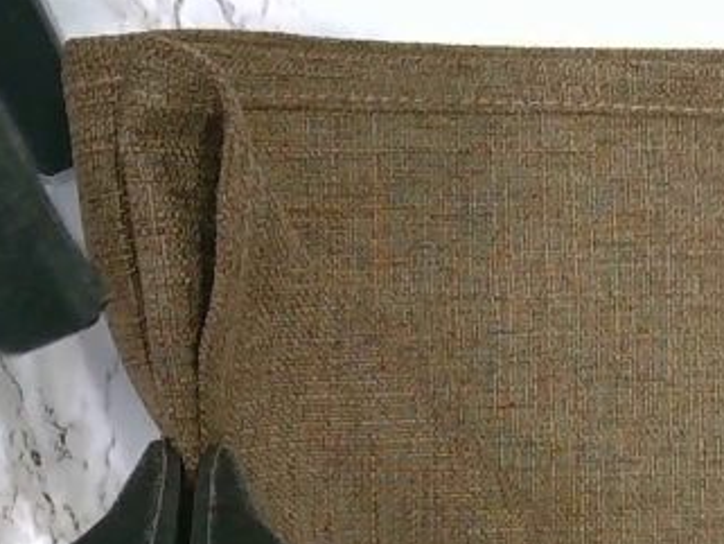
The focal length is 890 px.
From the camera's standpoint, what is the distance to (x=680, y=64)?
18.4cm

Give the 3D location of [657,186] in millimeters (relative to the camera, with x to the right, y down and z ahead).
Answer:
(57, -16, 183)

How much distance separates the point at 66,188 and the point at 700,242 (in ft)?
0.41

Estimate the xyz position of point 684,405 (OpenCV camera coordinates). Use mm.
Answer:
(63, 27, 182)

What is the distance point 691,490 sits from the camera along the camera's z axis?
0.18 m

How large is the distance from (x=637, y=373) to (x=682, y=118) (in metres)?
0.05

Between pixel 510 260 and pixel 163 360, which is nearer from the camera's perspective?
pixel 163 360

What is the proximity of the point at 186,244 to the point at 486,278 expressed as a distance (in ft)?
0.19

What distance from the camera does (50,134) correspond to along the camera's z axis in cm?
16.3

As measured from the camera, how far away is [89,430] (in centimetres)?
16.7

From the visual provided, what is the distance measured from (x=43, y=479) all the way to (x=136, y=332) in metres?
0.04

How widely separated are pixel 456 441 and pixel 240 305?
0.05m

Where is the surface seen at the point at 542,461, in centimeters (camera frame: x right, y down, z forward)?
(3.5, 3.7, 17.7)

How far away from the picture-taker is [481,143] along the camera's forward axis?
0.18 meters

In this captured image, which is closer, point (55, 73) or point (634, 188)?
point (55, 73)

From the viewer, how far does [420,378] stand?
17.4 cm

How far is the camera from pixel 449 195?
0.581ft

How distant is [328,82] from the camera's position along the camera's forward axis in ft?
0.57

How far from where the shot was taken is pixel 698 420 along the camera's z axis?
0.18m

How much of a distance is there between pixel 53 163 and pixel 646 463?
13.0cm
